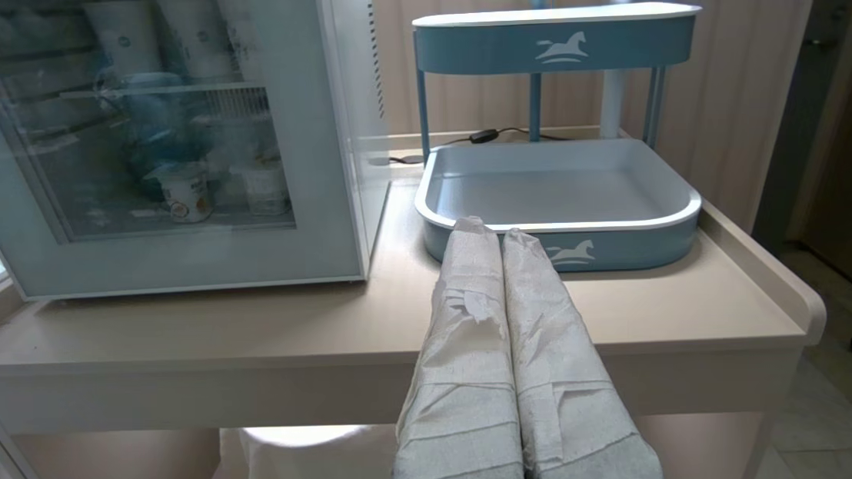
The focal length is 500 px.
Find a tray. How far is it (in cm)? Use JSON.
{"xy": [592, 194], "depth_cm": 75.0}
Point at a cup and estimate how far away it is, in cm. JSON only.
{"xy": [134, 35], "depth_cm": 58.1}
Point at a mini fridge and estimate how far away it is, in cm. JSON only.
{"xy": [124, 214], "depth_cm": 52.8}
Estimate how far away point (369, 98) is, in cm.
62.6
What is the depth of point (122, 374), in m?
0.476
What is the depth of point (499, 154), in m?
0.832
